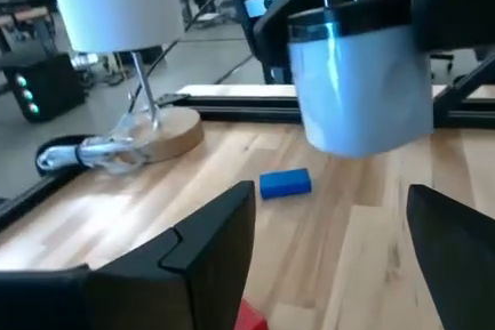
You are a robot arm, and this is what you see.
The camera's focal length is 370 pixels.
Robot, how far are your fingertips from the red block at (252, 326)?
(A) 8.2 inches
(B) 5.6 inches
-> (A)
